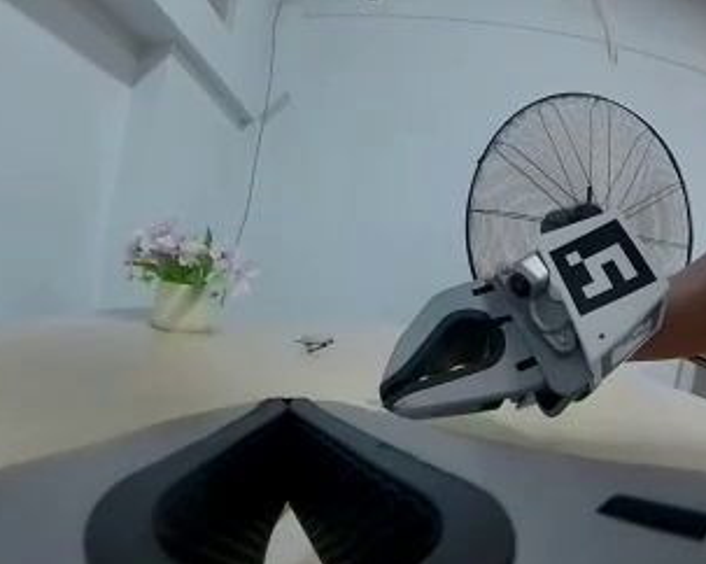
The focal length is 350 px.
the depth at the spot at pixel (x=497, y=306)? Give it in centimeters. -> Estimated at 26.3 cm.
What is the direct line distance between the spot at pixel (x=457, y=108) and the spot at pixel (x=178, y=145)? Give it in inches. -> Close to 48.4 in.
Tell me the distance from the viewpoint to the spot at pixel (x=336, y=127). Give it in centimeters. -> The camera is 149.8 cm from the spot at pixel (x=336, y=127).
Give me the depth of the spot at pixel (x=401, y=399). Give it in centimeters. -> 24.6 cm, roughly.
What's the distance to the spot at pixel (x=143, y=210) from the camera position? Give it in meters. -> The spot at pixel (x=143, y=210) sits about 0.847 m away.
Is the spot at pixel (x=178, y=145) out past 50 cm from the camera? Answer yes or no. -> yes
